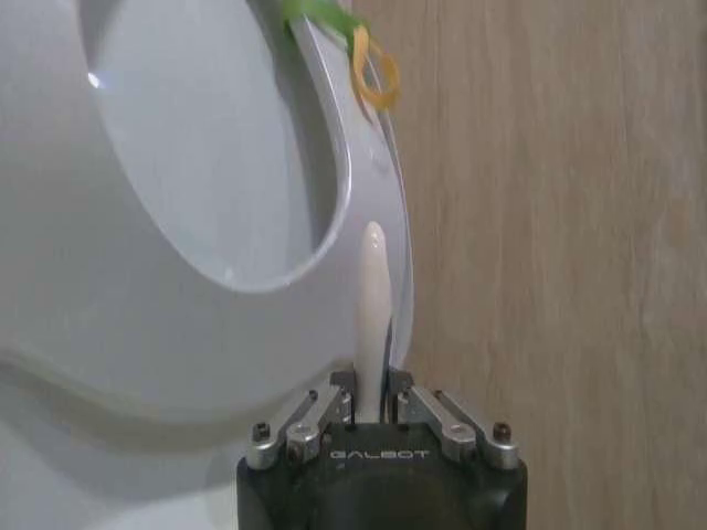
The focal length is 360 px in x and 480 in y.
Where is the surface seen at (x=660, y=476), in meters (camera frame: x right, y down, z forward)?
(0.394, 0.202, 0.457)

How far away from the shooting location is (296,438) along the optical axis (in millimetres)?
126

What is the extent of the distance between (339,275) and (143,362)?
0.164 metres

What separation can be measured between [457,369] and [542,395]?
14.6 cm

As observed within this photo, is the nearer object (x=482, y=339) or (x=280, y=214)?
(x=280, y=214)

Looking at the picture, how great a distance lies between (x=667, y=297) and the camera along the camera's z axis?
0.469 meters

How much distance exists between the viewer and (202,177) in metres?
0.303

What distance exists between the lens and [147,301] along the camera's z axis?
20.5 cm

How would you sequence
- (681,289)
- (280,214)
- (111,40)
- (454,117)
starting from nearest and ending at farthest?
(111,40)
(280,214)
(681,289)
(454,117)

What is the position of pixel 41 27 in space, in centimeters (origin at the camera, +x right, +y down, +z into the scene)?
(-15.3, -8.8, 17.5)

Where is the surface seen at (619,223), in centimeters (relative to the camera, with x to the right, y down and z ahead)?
(38.4, -4.9, 51.5)

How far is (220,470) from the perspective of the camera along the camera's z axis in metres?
0.267

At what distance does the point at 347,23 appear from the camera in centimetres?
40.4

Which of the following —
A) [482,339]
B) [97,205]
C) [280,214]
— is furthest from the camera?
[482,339]

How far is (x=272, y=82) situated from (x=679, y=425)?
23.19 inches

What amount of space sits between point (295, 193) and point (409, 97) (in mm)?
533

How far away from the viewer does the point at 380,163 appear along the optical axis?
0.379 meters

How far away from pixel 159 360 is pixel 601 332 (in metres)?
0.563

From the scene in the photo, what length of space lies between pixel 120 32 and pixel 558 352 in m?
0.614

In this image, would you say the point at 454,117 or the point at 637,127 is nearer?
the point at 637,127

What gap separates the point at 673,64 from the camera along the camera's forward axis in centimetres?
49.7

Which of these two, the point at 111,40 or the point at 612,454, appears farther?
the point at 612,454

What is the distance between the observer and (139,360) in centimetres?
20.9
